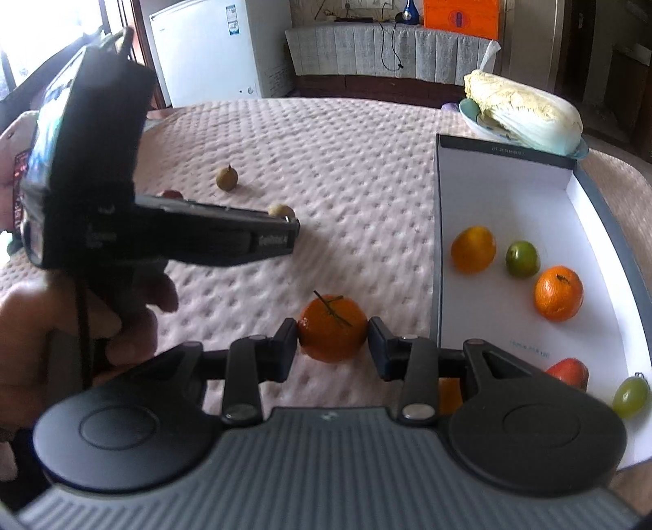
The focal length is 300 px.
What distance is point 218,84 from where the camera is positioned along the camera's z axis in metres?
1.654

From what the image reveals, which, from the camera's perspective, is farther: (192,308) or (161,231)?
(192,308)

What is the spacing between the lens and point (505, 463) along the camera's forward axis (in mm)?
36

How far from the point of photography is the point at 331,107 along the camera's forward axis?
1.511ft

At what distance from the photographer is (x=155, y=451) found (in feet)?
0.128

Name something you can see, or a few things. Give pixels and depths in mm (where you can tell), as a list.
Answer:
- stem (331,310): 133 mm
- green fruit (523,259): 186 mm
- red fruit (569,372): 116 mm
- green grape (631,396)
- grey box (438,245): 184 mm
- yellow-orange fruit (474,249): 190 mm

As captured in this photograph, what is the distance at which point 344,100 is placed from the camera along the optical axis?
19.10 inches

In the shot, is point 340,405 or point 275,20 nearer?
point 340,405

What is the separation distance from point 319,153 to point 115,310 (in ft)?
0.958

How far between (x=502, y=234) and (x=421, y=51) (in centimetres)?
154.6

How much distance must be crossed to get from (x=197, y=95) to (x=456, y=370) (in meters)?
2.228

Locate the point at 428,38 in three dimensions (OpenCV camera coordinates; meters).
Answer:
(0.509, -1.111, 1.240)

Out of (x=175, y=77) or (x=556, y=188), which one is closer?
(x=556, y=188)

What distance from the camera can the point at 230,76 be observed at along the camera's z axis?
5.216 ft

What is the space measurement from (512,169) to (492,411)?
300mm

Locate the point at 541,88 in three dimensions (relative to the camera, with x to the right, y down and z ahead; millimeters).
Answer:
(1393, -1067, 1419)

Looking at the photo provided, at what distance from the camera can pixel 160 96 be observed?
185.7cm

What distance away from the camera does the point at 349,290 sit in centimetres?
21.2
